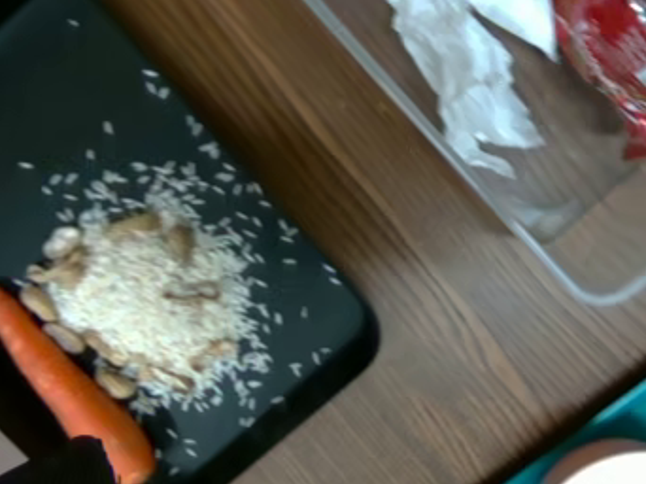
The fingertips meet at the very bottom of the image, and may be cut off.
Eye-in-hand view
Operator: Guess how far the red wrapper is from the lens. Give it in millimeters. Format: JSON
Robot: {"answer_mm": 313}
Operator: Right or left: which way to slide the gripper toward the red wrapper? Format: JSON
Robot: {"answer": "right"}
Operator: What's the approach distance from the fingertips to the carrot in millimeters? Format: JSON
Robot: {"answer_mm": 181}
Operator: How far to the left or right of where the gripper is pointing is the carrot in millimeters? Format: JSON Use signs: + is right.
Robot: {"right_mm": -167}
